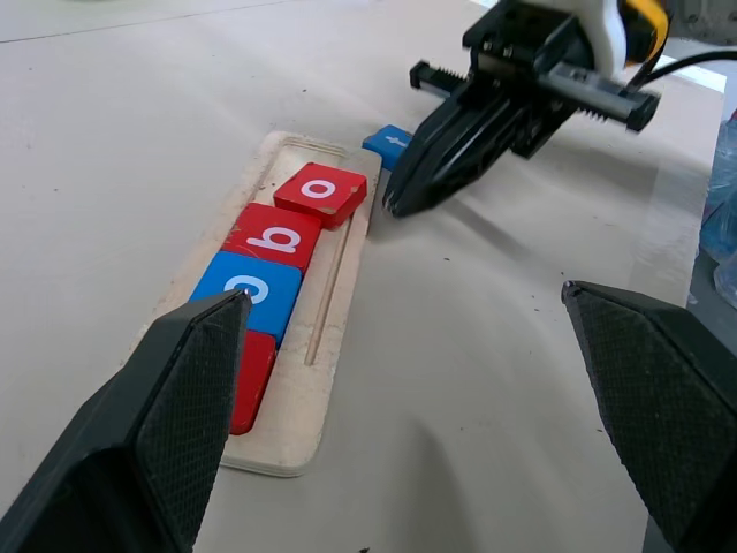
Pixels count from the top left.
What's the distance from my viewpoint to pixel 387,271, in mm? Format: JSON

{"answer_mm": 183}

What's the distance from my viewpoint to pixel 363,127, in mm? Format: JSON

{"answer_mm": 265}

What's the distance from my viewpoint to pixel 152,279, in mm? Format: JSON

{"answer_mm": 157}

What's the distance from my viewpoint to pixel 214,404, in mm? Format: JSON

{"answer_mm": 80}

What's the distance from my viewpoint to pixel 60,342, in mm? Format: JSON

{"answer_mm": 133}

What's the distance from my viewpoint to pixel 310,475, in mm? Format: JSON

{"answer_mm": 120}

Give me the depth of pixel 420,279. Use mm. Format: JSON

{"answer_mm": 183}

